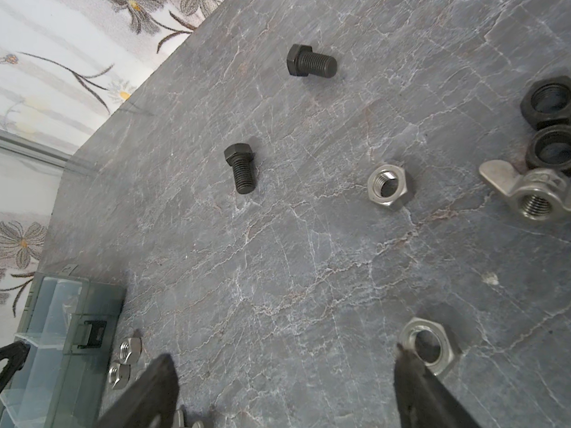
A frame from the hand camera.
distance from fingertips to the black screw located at (240, 156)? Use cm. No need to be exact.
approx. 21 cm

What forward advance puts the fingertips level with the large silver nut located at (387, 181)? Use cm. No need to be exact.
approx. 11 cm

Does the black nut located at (552, 103) lie left or right of the jaws?
right

How far to the left or right of where the gripper is pointing is the large silver nut located at (387, 181)? Use cm. No need to be exact.
7 cm right

